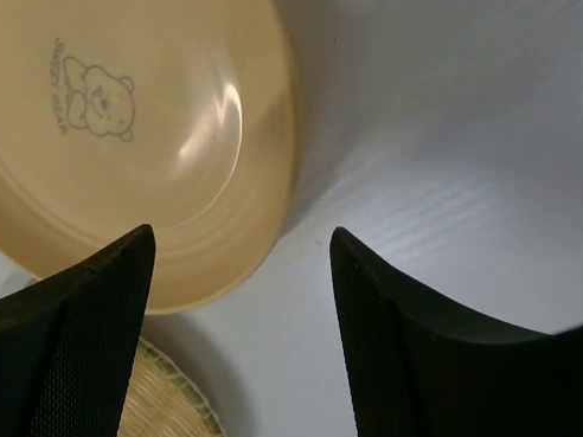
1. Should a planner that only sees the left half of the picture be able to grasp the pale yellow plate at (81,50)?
Yes
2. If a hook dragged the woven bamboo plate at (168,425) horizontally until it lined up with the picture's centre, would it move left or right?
Right
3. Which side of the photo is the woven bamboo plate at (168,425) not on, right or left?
Right
